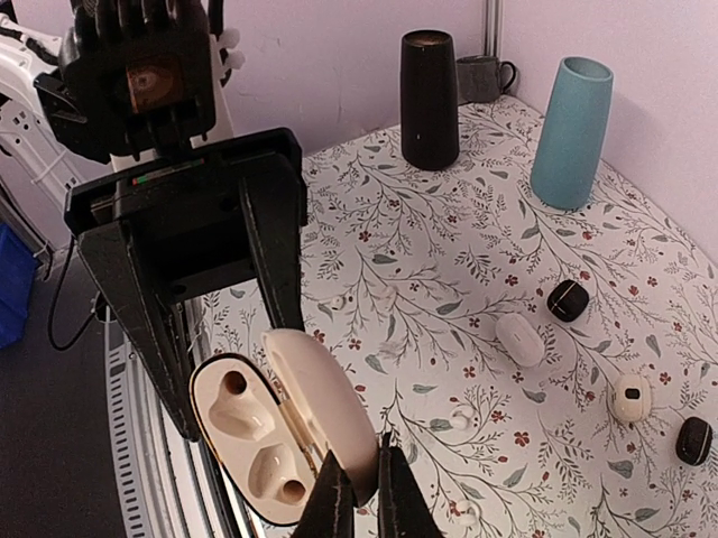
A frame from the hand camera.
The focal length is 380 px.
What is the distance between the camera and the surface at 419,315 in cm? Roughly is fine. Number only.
44
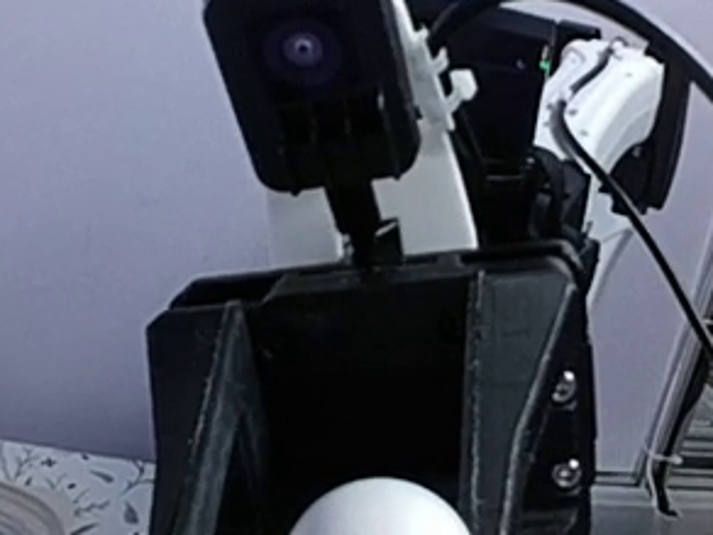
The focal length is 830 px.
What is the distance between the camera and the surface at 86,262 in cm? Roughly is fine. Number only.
73
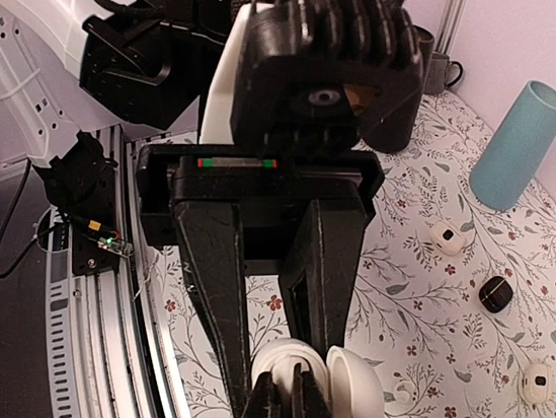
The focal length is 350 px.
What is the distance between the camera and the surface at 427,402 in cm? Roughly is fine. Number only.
33
